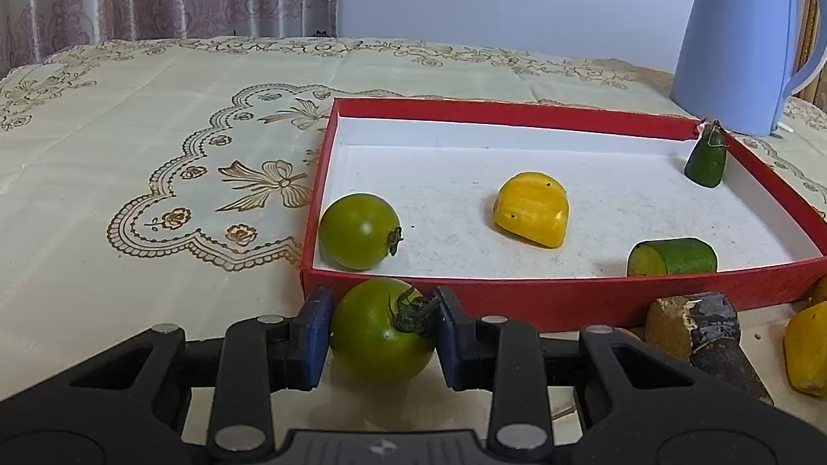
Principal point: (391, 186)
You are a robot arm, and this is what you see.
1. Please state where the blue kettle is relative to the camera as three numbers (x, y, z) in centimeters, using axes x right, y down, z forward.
(40.6, -13.8, 42.8)
